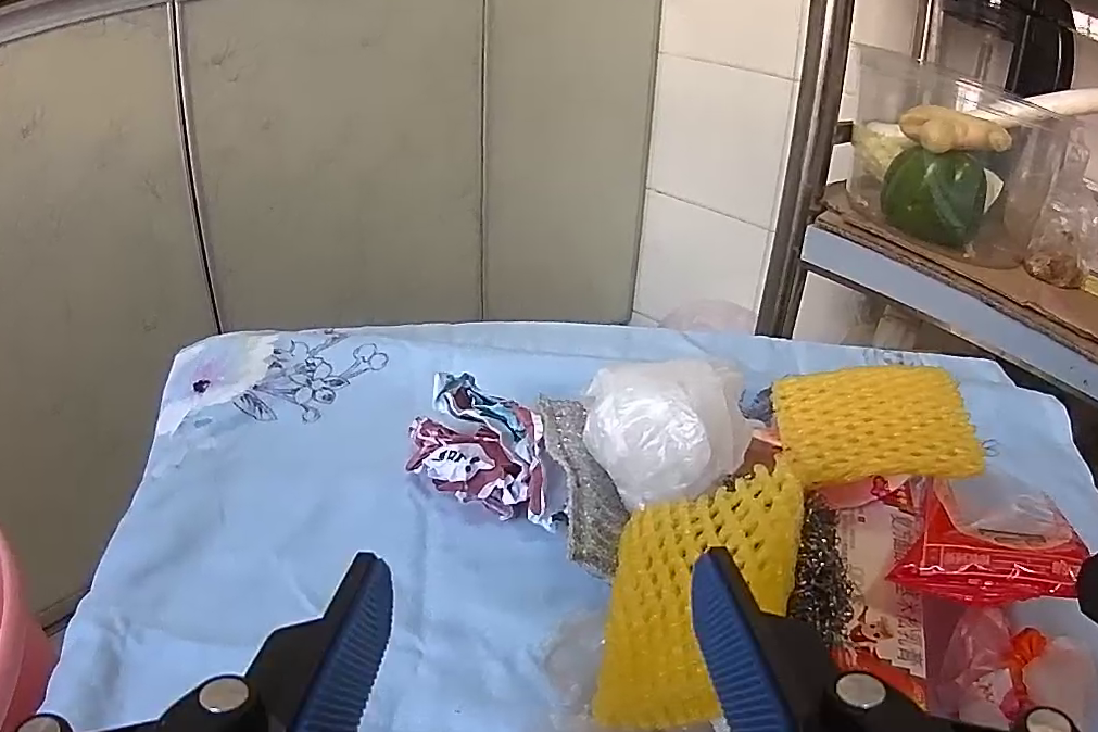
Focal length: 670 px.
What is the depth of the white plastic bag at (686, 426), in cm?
23.6
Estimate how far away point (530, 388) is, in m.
0.35
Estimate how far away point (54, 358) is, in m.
0.55
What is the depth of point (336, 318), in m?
0.81
